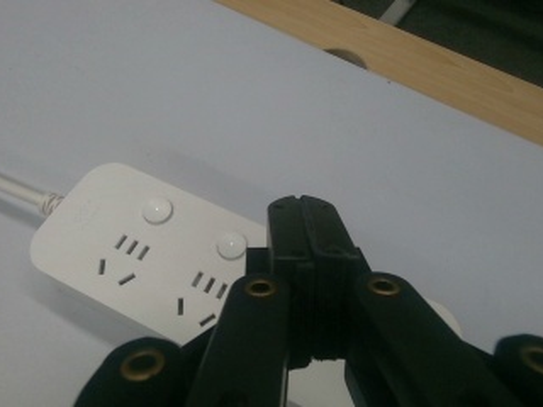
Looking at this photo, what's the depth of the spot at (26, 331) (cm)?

17.8

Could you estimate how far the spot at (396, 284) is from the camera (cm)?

7.3

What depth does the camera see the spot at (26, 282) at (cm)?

19.0

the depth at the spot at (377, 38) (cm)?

33.8

